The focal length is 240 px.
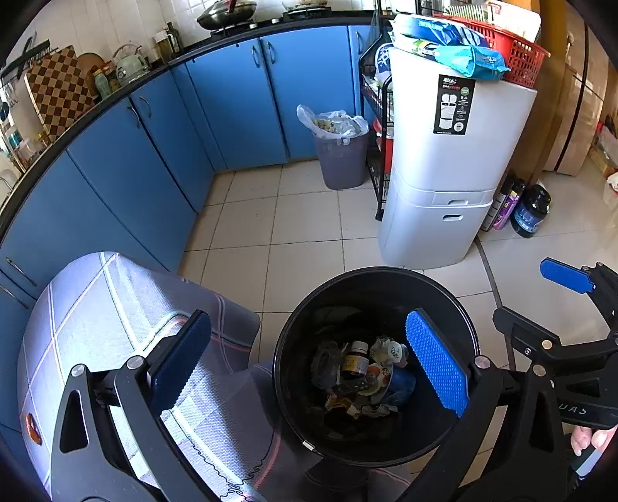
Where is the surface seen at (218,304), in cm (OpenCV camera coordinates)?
(-12.0, 7.5, 29.5)

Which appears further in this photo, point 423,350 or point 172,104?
point 172,104

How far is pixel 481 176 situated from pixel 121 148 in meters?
1.103

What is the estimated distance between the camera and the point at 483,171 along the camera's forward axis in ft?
1.501

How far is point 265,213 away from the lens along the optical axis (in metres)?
1.097

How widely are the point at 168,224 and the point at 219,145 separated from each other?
1.792ft

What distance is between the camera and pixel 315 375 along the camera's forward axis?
1.254ft

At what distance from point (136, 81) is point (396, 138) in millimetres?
973

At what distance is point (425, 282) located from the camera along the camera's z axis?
247mm

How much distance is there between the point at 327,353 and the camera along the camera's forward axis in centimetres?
39.7

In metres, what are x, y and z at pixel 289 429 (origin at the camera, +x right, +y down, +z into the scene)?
(-0.019, 0.182, 0.187)

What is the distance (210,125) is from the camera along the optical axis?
3.425 feet

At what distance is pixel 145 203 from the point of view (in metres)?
0.732

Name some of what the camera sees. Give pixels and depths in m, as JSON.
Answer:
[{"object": "round black bin", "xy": [377, 272], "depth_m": 0.261}, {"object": "cloth-covered box", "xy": [116, 309], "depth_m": 0.196}, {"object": "filled plastic bag", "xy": [334, 127], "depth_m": 0.914}]

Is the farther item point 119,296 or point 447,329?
point 447,329

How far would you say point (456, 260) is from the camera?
2.594ft

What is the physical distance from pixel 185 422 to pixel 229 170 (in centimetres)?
139.7

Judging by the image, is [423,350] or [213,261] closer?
[423,350]
